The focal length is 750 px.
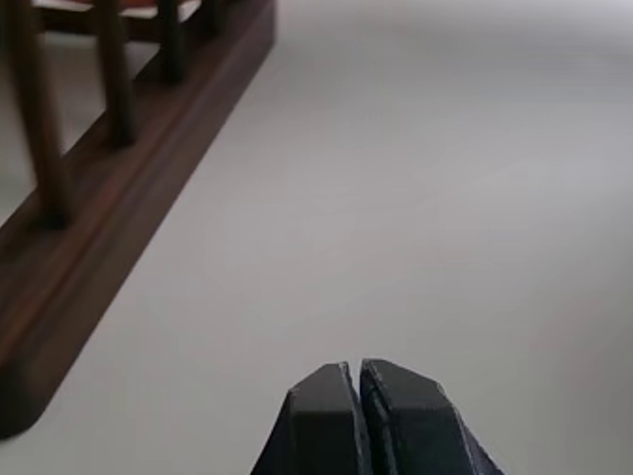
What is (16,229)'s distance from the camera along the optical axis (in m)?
0.167

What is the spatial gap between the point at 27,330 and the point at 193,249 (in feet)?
0.216

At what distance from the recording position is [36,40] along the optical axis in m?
0.145

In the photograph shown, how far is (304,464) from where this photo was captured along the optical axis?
6.9 centimetres

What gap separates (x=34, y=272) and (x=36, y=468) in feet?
0.135

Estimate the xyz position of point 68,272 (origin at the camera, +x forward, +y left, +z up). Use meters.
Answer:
(0.158, 0.053, -0.008)

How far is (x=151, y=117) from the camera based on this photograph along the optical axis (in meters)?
0.210

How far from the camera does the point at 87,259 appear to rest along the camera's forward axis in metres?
0.164

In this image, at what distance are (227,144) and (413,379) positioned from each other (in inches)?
6.67

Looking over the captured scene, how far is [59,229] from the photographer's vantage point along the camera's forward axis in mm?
168

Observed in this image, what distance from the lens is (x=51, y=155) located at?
0.157 metres

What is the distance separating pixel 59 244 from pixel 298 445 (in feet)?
0.358

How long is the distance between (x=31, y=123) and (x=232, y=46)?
0.349ft

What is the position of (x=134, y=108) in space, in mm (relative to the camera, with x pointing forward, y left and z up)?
(194, 47, 33)

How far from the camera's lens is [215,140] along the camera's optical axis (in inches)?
9.68

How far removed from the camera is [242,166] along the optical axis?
0.235m

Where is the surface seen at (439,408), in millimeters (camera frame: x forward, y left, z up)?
(78, -13, -18)
